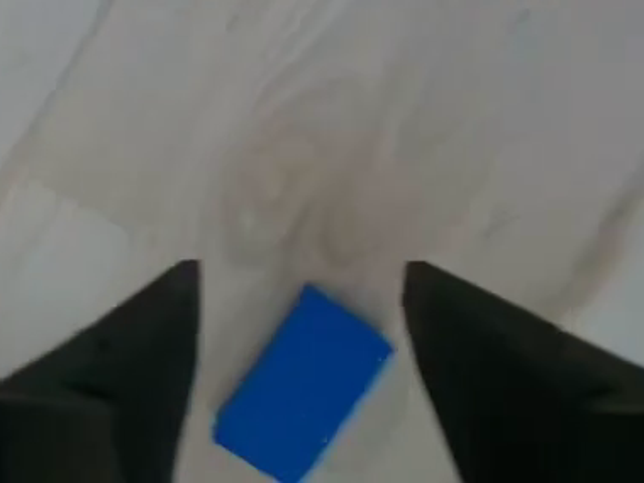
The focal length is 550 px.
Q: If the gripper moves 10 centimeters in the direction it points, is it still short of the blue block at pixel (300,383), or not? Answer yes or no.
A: no
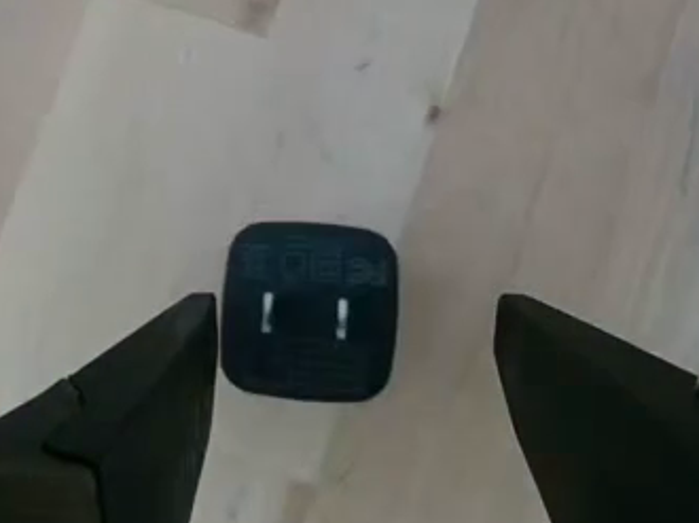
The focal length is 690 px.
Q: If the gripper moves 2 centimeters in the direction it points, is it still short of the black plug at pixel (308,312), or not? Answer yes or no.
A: no
